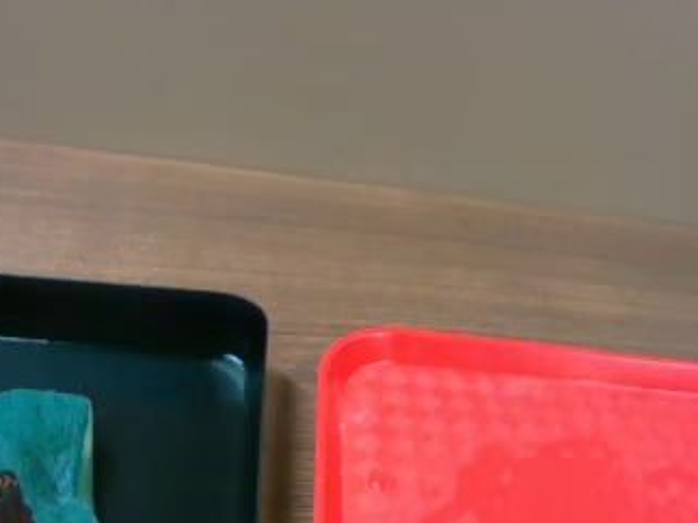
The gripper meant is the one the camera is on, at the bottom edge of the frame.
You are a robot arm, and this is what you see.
how far is the sponge located at (24, 428) away from the gripper tips
[cm]
about 22.8 centimetres

how far is the red tray located at (528, 465) away from the gripper tips
[cm]
about 27.2 centimetres

